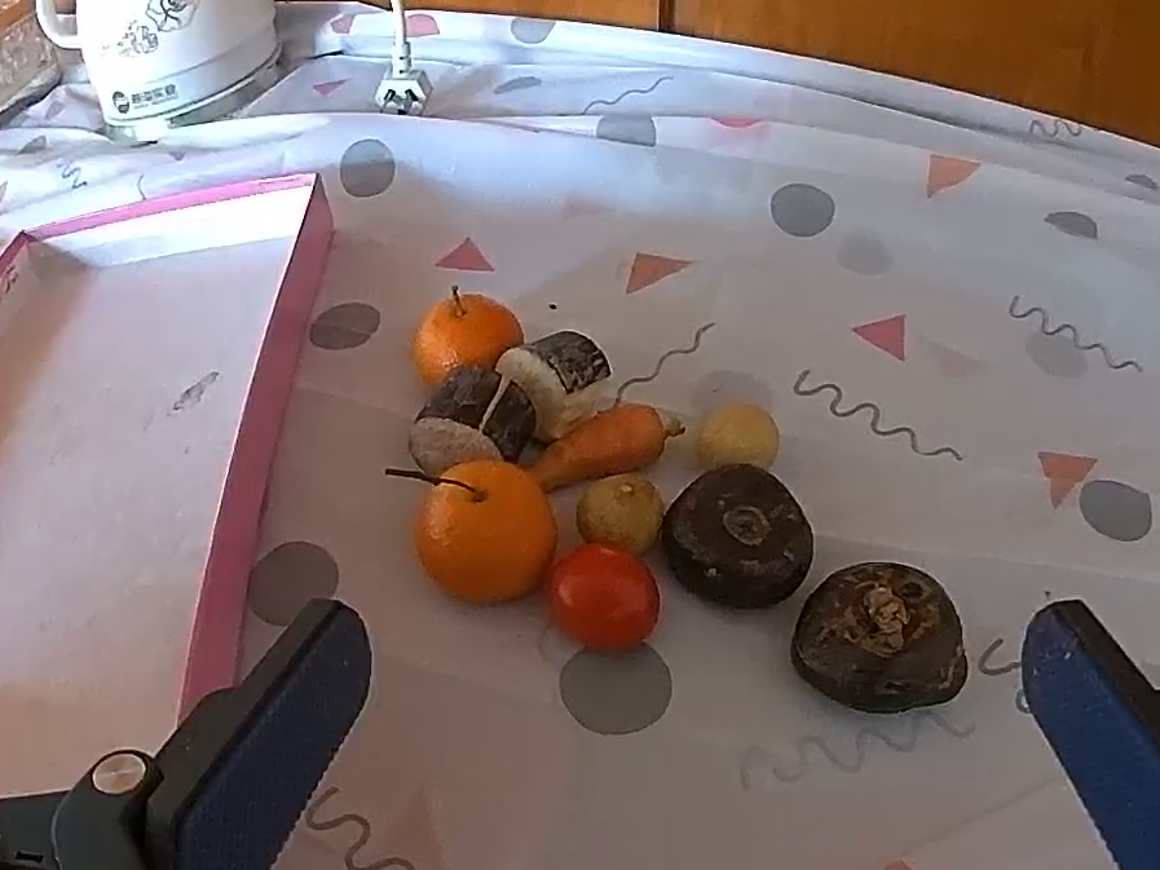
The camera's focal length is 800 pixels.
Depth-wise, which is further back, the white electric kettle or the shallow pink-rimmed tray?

white electric kettle

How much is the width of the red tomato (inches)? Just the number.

1.2

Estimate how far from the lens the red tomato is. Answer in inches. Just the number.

8.1

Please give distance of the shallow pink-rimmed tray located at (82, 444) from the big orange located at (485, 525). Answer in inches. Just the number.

7.3

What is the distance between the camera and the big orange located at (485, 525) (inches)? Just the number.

8.2

